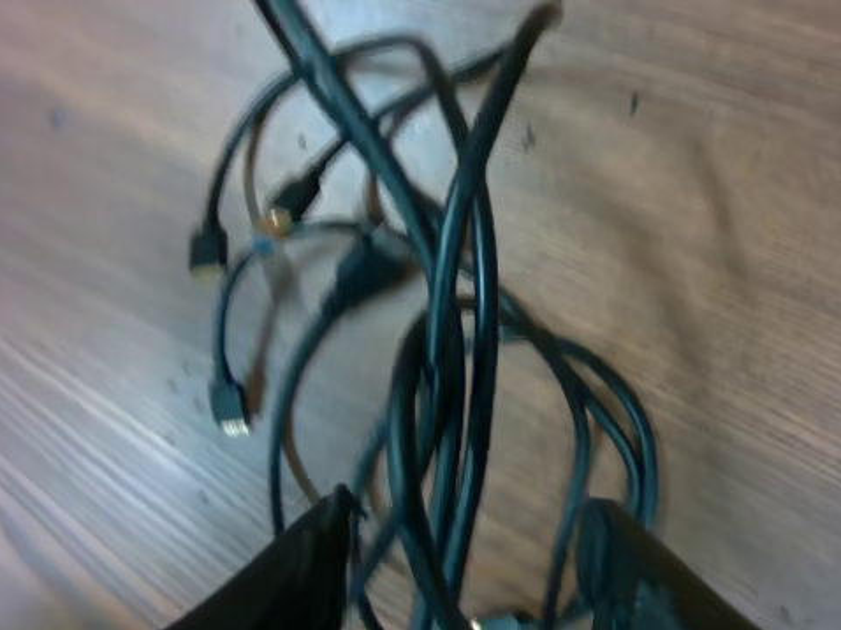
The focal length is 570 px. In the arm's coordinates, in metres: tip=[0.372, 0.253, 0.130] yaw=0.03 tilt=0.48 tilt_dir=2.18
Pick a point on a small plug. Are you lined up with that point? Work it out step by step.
Small plug: pixel (227, 393)
Spot straight below the gripper: (566, 392)
Error right in the image: about -0.161 m
Error up in the image: about -0.009 m
Image right, in the arm's axes = (cos(yaw), sin(yaw)) = (cos(0.03), sin(0.03)) = (1.000, 0.030)
Image up, in the arm's axes = (-sin(yaw), cos(yaw)) = (-0.030, 1.000)
Move = error right * image right + error up * image up = -0.161 * (1.000, 0.030) + (-0.009) * (-0.030, 1.000) = (-0.161, -0.014) m
Goal = tip + move = (0.372, 0.253) + (-0.161, -0.014) = (0.211, 0.239) m
Distance to move = sqrt((-0.161)^2 + (-0.014)^2) = 0.162 m
Lined up (within 0.02 m)? 0.162 >= 0.02, so no
